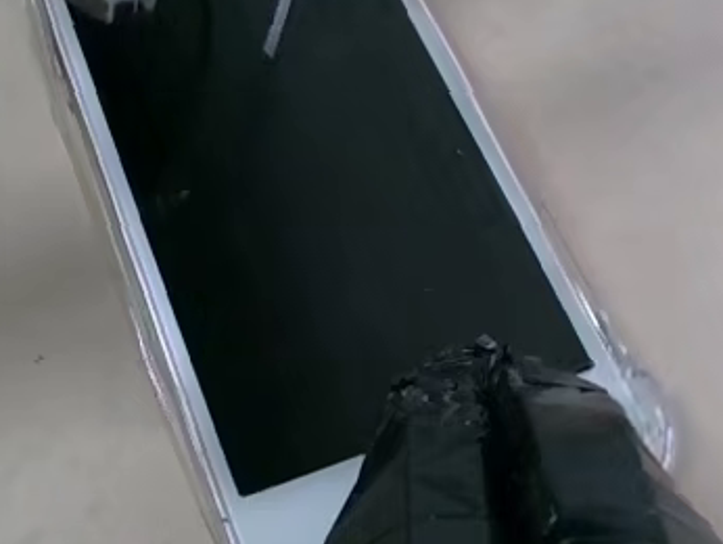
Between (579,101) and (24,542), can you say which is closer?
(24,542)

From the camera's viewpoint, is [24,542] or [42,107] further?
[42,107]

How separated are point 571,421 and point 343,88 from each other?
0.07 meters

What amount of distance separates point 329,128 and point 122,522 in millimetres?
62

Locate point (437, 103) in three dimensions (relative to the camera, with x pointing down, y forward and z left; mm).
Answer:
(-26, 128, -12)

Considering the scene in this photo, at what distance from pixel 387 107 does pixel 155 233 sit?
0.04 metres

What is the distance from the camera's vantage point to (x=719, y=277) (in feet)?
0.38

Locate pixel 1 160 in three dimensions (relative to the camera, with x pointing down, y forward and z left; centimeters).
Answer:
(-1.7, 12.6, 5.4)

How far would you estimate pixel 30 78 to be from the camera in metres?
0.13

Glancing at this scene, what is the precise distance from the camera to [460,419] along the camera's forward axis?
7.6 cm

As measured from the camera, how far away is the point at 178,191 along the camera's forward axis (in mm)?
120

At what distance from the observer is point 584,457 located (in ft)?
0.22

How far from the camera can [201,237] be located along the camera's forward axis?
0.384ft

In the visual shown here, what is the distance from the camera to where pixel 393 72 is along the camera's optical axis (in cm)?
13.0

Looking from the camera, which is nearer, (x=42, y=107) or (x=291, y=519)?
(x=291, y=519)

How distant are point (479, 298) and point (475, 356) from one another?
0.78 inches

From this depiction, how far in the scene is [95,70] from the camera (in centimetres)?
12.9

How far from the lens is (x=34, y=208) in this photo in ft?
0.40

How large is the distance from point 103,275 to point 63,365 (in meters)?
0.01

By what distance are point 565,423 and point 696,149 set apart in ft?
0.23

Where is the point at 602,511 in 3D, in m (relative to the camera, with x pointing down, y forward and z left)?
(0.018, 0.062, -0.019)
